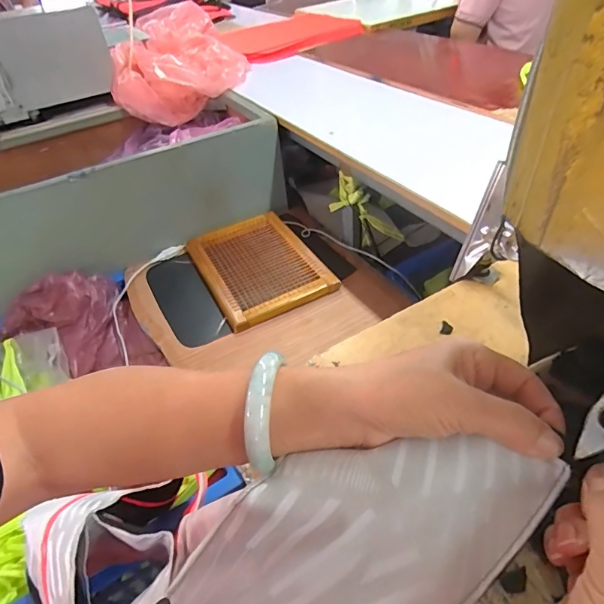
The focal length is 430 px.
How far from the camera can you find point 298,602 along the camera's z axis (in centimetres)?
25.5

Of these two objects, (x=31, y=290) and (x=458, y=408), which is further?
(x=31, y=290)

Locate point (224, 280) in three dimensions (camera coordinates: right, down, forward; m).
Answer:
(-0.166, -0.046, 0.924)

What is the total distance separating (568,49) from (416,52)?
5.657ft

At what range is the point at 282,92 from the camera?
1266 mm

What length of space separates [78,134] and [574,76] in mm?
1192

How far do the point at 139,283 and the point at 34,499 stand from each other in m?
0.70

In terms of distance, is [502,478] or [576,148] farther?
[502,478]

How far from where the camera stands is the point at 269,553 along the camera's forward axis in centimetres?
26.4

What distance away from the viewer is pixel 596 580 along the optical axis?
0.599ft

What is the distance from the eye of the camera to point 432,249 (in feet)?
3.28

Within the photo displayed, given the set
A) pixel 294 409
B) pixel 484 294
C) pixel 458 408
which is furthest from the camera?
pixel 484 294

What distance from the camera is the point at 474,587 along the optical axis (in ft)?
0.75

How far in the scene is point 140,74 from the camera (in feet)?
3.54

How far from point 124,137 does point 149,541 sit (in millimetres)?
1055

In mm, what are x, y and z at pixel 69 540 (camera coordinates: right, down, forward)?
(-216, 222, 399)

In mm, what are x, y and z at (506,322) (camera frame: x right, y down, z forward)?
(226, 23, 474)

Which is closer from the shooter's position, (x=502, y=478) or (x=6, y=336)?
(x=502, y=478)

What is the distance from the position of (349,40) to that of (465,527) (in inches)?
63.57

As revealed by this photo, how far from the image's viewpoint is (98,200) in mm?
870

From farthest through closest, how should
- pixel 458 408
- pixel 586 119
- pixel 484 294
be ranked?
pixel 484 294
pixel 458 408
pixel 586 119

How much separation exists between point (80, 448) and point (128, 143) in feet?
3.51

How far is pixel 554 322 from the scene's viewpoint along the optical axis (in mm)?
400
